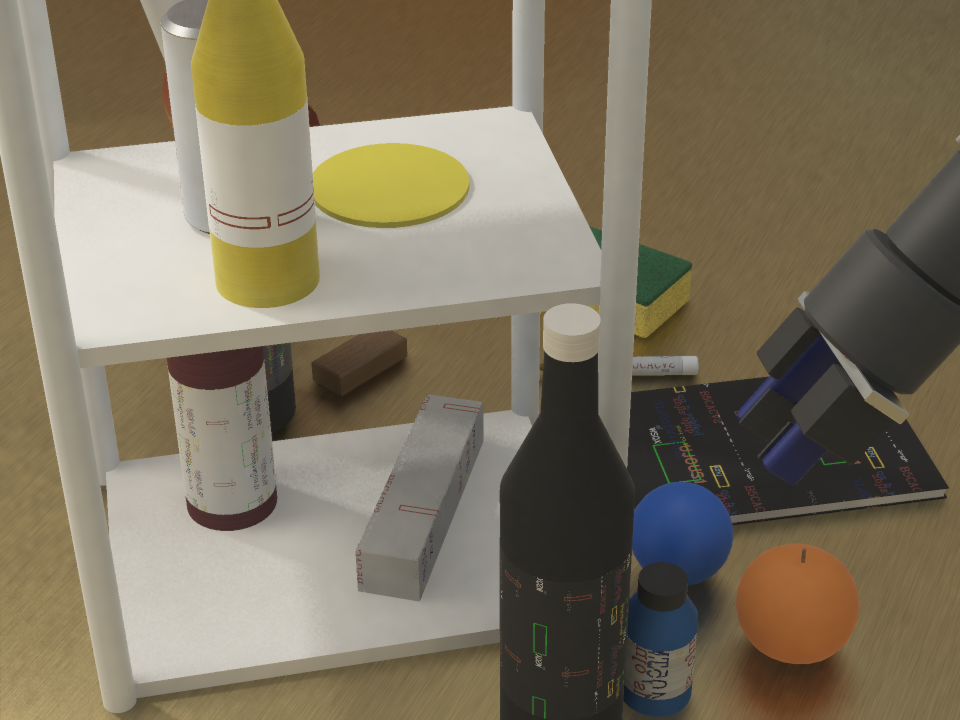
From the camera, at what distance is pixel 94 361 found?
96.1cm

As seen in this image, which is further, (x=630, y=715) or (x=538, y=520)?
(x=630, y=715)

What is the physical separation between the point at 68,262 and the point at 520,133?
31.0 cm

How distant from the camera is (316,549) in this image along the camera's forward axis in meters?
1.206

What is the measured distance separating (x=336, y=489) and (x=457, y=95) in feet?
2.132

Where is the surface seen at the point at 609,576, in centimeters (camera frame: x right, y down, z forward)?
(7.3, 12.1, 98.3)

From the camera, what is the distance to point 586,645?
3.298 feet

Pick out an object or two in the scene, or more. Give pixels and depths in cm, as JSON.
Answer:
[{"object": "bottle", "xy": [224, 437], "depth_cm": 117.5}]

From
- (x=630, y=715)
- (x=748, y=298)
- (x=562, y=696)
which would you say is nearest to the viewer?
(x=562, y=696)

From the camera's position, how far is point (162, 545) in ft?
3.972

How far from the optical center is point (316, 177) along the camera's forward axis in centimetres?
110.0

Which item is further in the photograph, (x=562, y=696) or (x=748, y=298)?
(x=748, y=298)

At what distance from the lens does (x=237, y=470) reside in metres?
1.194

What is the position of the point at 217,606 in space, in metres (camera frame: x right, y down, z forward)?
(-0.174, 0.163, 1.161)

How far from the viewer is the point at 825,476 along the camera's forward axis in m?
1.270

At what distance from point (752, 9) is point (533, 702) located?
113.0cm

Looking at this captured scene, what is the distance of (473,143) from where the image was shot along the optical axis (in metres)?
1.143

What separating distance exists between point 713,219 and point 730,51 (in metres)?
0.353
